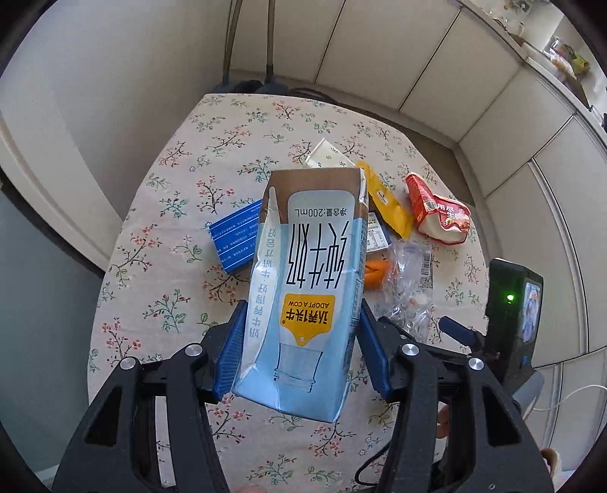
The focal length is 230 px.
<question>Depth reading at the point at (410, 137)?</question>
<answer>around 0.964 m</answer>
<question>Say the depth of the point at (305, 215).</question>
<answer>around 0.110 m</answer>
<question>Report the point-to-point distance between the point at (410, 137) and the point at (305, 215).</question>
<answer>around 1.130 m</answer>
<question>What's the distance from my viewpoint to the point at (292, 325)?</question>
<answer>around 0.100 m</answer>
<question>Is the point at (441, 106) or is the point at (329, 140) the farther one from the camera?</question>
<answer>the point at (441, 106)</answer>
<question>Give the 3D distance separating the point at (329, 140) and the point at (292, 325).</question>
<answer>around 0.351 m</answer>
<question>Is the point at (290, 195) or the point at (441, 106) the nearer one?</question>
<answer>the point at (290, 195)</answer>
